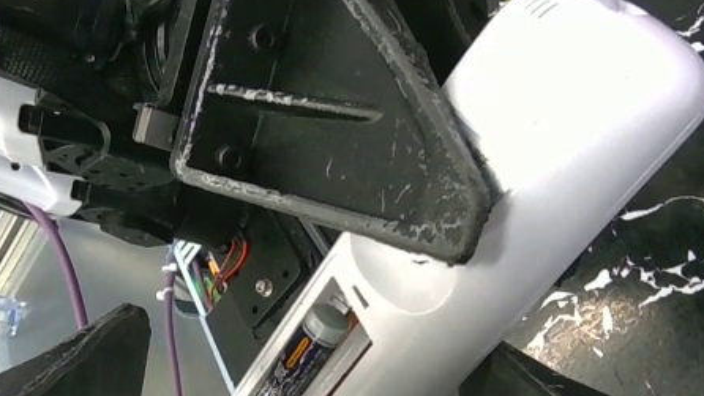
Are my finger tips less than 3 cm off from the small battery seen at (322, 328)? yep
